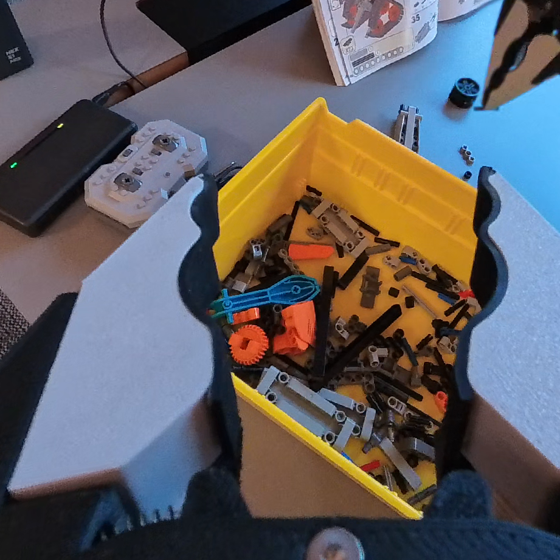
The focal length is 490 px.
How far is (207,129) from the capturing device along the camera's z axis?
478 millimetres

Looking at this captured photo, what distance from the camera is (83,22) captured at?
52.6cm

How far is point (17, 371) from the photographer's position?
0.277 feet

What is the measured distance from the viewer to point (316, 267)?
1.384 ft

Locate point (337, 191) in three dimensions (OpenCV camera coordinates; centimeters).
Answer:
(5.4, -8.2, 42.8)

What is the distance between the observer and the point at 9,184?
1.365 ft

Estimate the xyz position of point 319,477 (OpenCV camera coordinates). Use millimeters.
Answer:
(31, 132, 359)

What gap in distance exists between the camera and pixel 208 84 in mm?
502

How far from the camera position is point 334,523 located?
0.057m

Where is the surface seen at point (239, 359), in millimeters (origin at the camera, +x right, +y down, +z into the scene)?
(-25, 53, 372)

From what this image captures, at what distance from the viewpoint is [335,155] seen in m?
0.398

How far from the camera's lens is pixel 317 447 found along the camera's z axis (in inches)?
10.62
